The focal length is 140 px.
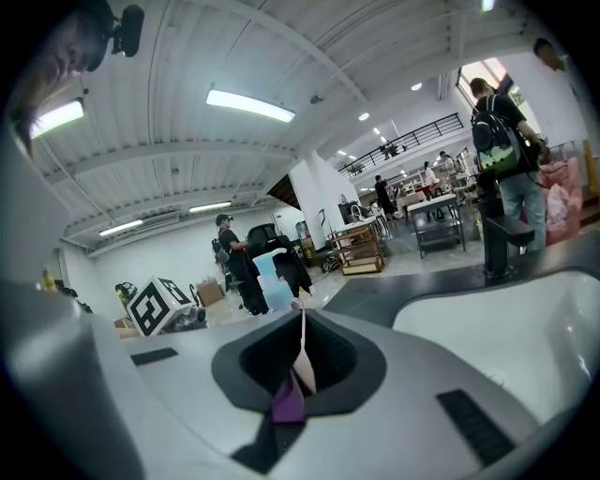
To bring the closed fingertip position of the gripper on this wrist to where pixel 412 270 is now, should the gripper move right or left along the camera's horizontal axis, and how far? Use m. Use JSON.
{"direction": "right", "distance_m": 1.480}

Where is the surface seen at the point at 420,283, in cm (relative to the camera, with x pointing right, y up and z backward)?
(27.9, -10.3, -27.4)

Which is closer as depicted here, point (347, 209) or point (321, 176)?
point (321, 176)

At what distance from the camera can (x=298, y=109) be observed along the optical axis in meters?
1.837

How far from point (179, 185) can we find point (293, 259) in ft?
10.230

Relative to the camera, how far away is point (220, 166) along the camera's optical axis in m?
2.563

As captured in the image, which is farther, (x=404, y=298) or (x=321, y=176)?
(x=321, y=176)

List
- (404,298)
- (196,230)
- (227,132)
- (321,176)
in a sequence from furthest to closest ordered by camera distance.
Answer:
(196,230)
(321,176)
(227,132)
(404,298)

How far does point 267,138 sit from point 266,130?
0.217 metres

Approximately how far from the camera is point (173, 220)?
3.135m

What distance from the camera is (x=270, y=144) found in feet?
8.453

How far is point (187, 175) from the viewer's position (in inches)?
89.57

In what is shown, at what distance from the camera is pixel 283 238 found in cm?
135.8

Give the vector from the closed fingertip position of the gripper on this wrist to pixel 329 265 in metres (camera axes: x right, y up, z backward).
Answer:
(0.528, -0.451, -2.670)

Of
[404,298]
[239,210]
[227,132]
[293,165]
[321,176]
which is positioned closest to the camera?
[404,298]

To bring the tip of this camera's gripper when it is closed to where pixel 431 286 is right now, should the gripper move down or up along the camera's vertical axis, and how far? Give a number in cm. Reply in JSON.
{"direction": "down", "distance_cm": 5.0}

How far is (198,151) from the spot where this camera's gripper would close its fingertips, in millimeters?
2693

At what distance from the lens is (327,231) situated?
3.628m

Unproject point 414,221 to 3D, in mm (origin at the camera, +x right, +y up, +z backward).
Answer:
(1642, 279, -1766)

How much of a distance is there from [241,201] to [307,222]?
256.4 centimetres

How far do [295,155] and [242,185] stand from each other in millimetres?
1837

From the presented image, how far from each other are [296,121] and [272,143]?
69.9cm

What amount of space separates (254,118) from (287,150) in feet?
4.146

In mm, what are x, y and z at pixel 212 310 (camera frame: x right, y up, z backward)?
(-2252, -1737, -2939)

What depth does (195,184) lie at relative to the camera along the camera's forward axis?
268.3 cm

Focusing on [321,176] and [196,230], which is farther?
[196,230]

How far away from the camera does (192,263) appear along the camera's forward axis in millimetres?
3727
